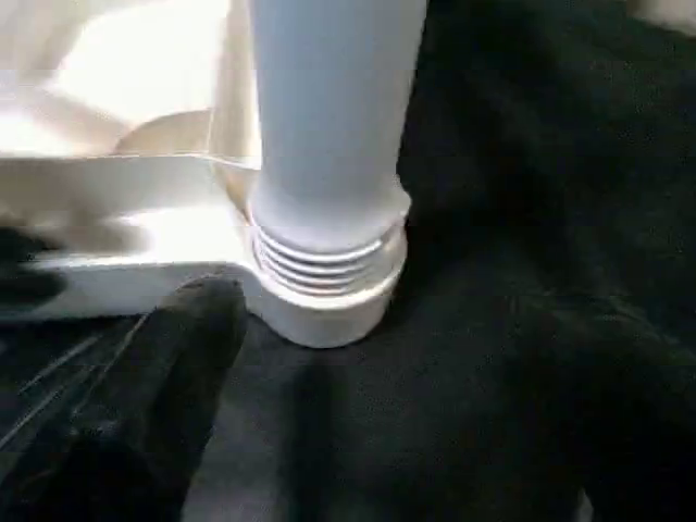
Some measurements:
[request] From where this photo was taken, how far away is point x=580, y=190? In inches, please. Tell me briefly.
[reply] Looks like 8.8 inches.
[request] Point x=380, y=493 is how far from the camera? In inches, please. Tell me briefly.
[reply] Approximately 5.5 inches.
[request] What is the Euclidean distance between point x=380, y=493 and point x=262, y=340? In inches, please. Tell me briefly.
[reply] That's roughly 2.7 inches.
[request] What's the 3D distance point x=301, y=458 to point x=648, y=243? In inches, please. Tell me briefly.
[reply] I get 7.3 inches.
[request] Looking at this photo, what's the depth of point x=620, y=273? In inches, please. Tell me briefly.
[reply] Looks like 7.6 inches.
